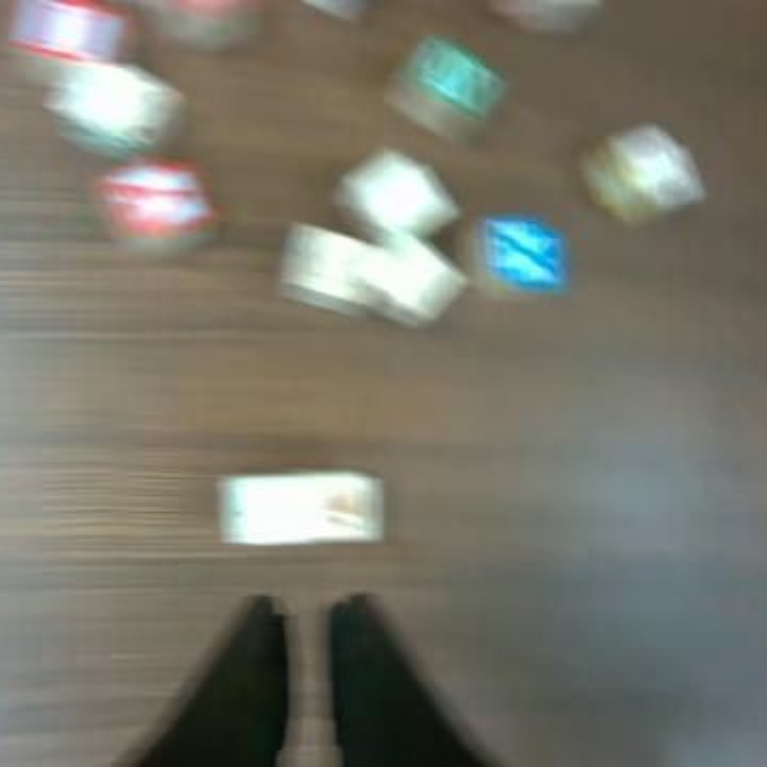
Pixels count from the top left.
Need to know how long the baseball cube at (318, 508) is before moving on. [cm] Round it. 8 centimeters
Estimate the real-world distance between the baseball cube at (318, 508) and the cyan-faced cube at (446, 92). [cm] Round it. 22 centimeters
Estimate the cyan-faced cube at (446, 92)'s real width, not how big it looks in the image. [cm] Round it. 5 centimeters
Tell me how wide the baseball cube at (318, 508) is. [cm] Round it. 3 centimeters
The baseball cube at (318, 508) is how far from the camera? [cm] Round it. 32 centimeters
